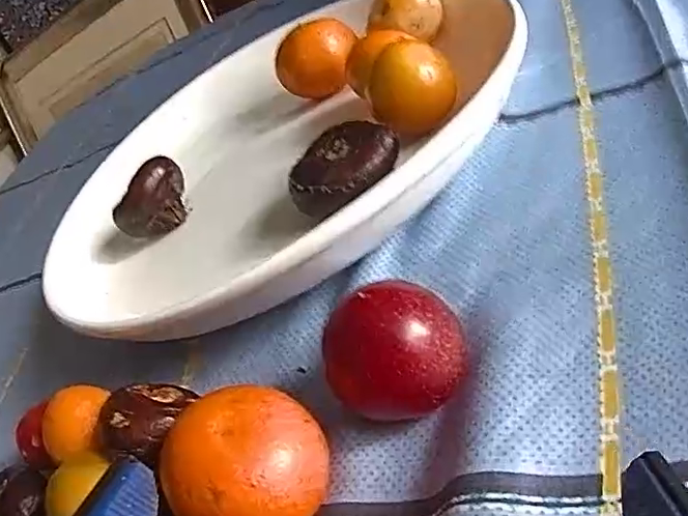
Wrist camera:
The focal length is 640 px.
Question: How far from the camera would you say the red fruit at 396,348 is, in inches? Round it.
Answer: 6 inches

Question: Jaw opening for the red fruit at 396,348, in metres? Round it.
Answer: 0.04 metres

